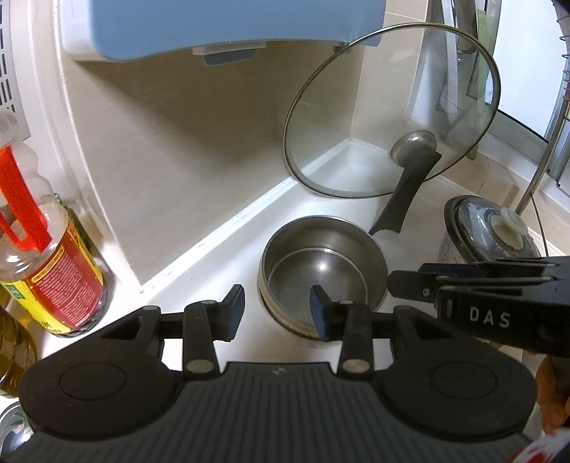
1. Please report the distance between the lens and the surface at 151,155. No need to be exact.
Around 7 inches
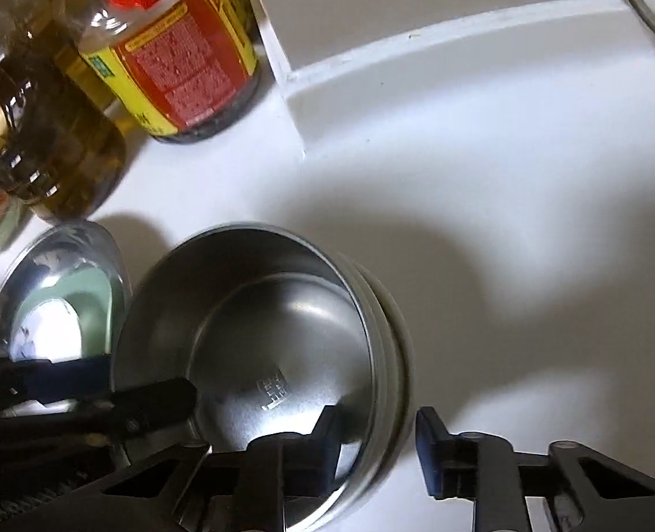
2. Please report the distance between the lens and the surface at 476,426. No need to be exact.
Around 8 inches
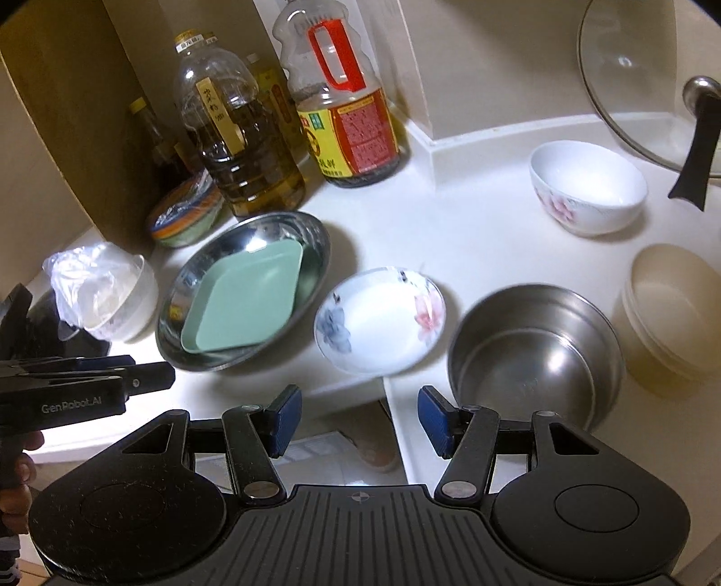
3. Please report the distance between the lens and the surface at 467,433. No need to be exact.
Around 3 inches
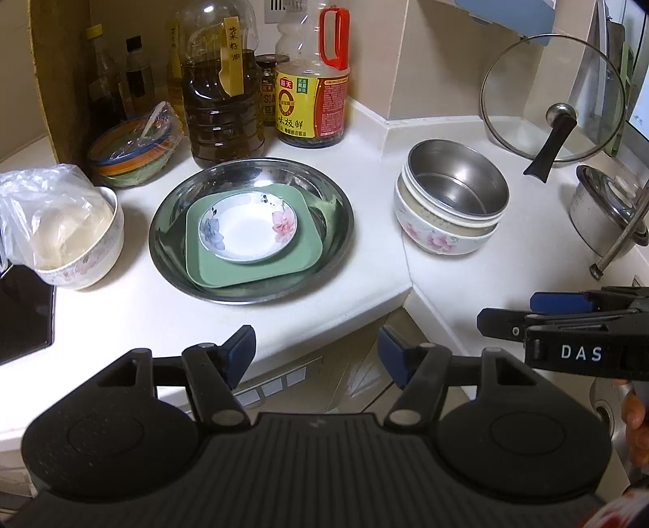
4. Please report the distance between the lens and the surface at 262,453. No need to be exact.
Around 2 inches
